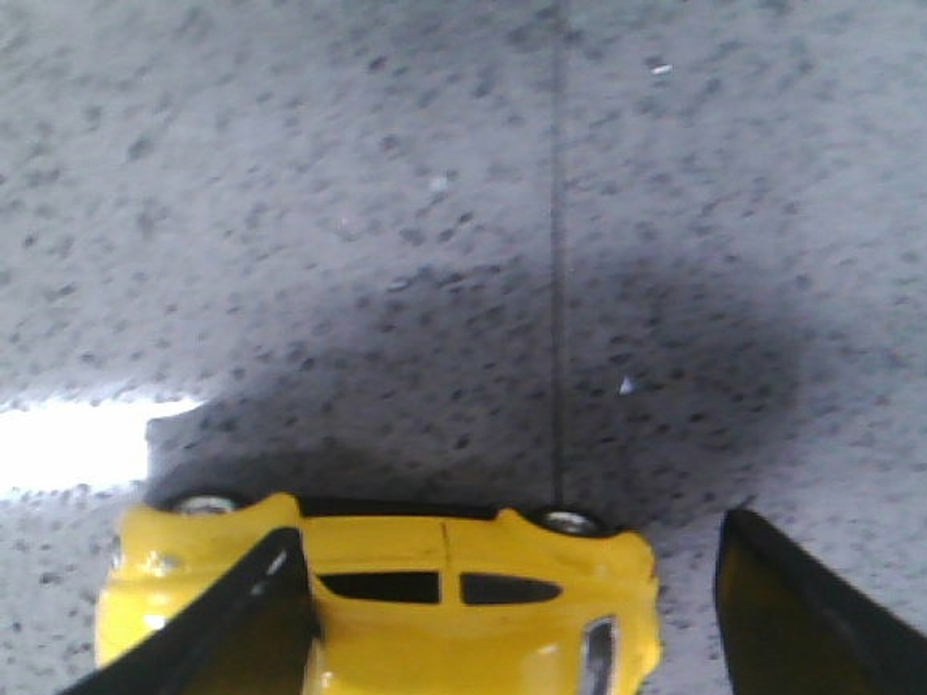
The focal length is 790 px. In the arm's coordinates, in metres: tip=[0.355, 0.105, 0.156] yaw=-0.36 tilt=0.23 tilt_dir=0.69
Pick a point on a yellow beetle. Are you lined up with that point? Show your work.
Yellow beetle: pixel (489, 636)
Where the gripper would land: (514, 537)
Offset right in the image ≈ -0.006 m
Offset up in the image ≈ -0.009 m
Image right, in the arm's axes = (cos(yaw), sin(yaw)) = (cos(-0.36), sin(-0.36)) = (0.936, -0.352)
Image up, in the arm's axes = (-sin(yaw), cos(yaw)) = (0.352, 0.936)
Move = offset right × image right + offset up × image up = -0.006 × (0.936, -0.352) + (-0.009) × (0.352, 0.936) = (-0.009, -0.006) m
Target = tip + move = (0.355, 0.105) + (-0.009, -0.006) = (0.346, 0.099) m
Distance to move = √((-0.009)² + (-0.006)²) = 0.011 m
Lined up (within 0.02 m)? 0.011 < 0.02, so yes
